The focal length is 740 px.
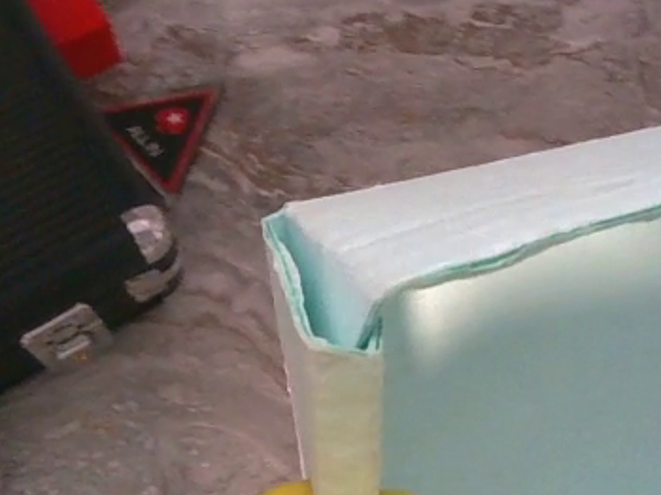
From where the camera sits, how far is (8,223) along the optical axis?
0.26 m

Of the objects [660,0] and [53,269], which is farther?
[660,0]

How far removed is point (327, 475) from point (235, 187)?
0.28 meters

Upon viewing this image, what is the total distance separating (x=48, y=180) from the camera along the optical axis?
270 mm

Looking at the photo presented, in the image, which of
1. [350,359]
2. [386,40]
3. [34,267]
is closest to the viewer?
[350,359]

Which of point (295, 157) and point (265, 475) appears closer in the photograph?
point (265, 475)

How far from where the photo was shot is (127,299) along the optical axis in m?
0.28

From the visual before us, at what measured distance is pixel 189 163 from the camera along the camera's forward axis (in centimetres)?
34.7

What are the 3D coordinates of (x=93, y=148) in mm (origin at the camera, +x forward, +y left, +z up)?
(277, 88, 37)

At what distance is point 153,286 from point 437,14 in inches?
8.54

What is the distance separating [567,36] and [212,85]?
0.620 feet

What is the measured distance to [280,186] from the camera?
0.35 m

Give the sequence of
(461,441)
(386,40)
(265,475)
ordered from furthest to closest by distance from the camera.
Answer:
(386,40), (265,475), (461,441)

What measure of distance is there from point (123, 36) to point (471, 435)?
1.047ft

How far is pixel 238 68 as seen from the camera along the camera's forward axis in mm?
376

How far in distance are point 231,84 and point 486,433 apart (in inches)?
11.01

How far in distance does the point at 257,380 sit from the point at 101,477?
7.1 centimetres

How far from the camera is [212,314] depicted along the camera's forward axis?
0.32 meters

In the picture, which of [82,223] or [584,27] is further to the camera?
[584,27]

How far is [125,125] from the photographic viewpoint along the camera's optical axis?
1.148 feet

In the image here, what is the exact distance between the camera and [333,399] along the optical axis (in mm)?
66

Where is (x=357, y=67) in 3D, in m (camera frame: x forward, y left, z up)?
(0.379, -0.014, 0.092)

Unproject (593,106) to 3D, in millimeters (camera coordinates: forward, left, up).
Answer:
(374, -134, 71)
